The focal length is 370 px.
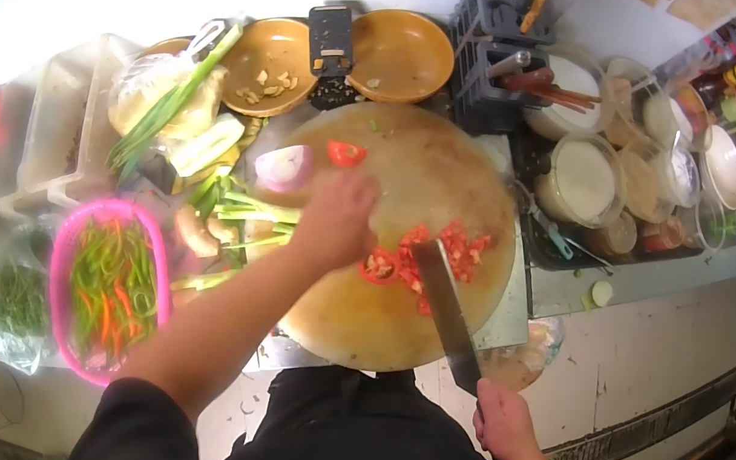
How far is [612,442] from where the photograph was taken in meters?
1.33

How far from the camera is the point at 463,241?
575mm

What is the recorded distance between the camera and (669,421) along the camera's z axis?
131.6cm

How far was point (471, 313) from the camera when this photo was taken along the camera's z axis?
0.57m

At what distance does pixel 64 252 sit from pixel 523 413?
2.537 ft

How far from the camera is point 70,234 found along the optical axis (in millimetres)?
511

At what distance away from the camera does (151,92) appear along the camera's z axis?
488mm

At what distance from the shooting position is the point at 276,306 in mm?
395

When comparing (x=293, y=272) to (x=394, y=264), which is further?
(x=394, y=264)

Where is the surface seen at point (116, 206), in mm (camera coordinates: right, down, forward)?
(-402, -48, 498)

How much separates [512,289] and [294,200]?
0.39 m

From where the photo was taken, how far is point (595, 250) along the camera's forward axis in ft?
1.94

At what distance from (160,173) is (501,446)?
65.1cm

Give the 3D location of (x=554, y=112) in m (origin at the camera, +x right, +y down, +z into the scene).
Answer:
(0.314, -0.205, 0.553)

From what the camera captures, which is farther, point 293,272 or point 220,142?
point 220,142

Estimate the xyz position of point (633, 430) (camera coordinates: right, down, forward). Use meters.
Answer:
(1.346, 0.953, 1.302)

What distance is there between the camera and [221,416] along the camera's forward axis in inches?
48.32

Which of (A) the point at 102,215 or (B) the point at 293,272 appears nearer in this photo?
(B) the point at 293,272

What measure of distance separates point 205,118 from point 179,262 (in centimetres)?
24.6

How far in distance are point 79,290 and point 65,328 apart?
7.6 centimetres

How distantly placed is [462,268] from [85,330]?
2.159 feet
